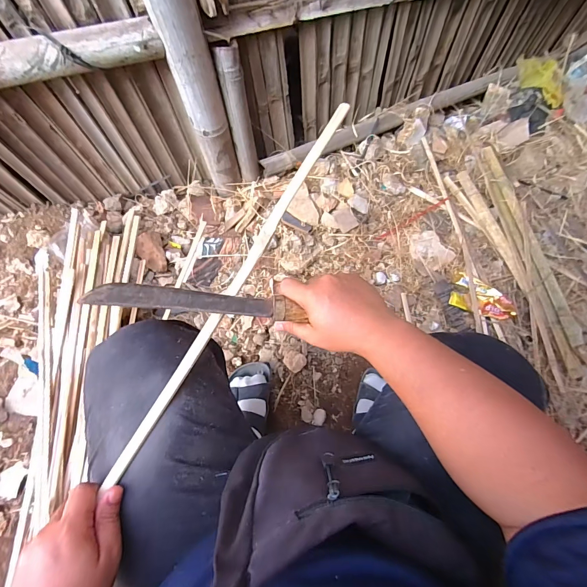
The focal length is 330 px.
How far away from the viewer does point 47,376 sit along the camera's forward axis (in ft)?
2.255

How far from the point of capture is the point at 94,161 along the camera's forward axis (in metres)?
0.764

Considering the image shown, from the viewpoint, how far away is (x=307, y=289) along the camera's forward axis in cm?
37.7

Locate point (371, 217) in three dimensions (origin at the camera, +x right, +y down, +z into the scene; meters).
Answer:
(0.206, -0.200, 0.876)

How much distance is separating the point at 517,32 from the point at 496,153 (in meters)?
0.345

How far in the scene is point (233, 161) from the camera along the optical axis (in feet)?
2.670

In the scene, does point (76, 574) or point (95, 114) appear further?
point (95, 114)

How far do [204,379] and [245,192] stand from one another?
0.585 metres

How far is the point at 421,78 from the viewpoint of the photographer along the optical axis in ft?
2.953

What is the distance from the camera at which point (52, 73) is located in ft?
1.774

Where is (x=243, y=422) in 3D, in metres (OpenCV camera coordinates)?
(-0.066, 0.168, 0.432)

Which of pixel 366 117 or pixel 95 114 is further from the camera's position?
pixel 366 117

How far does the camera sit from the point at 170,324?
442 millimetres

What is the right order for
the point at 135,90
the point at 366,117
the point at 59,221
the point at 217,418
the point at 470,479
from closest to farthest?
the point at 470,479, the point at 217,418, the point at 135,90, the point at 59,221, the point at 366,117

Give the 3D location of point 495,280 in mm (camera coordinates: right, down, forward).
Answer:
(508, -32, 834)

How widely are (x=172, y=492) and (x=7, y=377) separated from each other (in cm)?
64.5

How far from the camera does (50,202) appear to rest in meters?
0.804

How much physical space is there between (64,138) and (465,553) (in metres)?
0.939

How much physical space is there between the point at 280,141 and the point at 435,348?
0.715 m

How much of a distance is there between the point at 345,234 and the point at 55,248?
2.274 ft

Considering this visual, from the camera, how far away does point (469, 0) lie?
2.531ft

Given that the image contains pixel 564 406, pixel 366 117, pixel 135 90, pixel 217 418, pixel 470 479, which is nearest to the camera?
pixel 470 479
